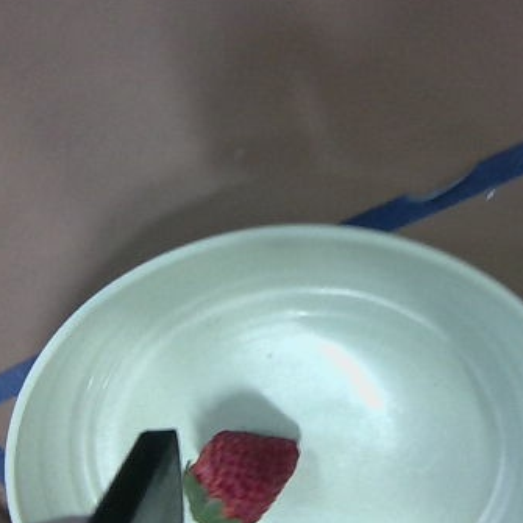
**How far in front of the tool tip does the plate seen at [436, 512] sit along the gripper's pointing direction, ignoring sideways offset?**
About 3.6 in, forward only.

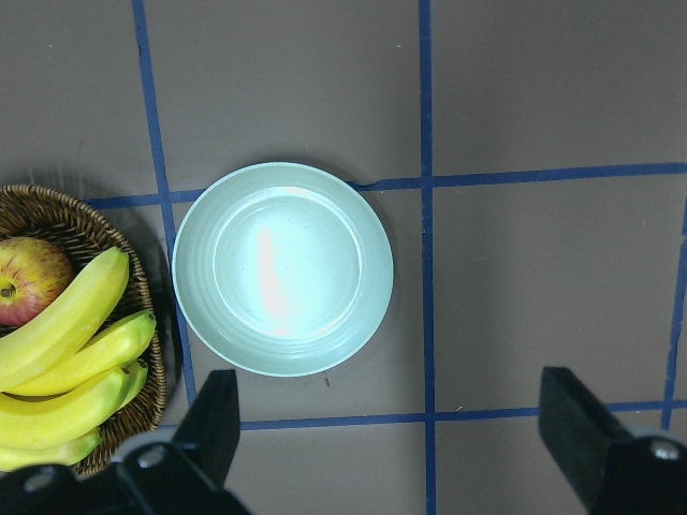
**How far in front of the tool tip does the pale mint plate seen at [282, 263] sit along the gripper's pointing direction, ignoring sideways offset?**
About 12.2 in, forward only.

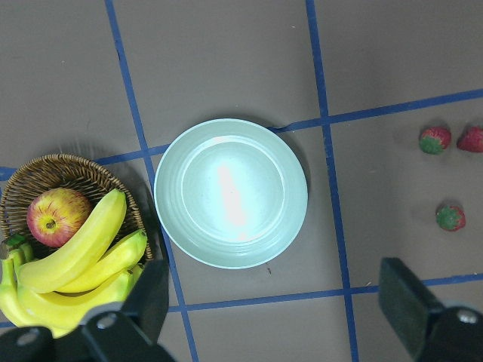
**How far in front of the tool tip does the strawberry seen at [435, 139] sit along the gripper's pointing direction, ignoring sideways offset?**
About 10.1 in, forward only.

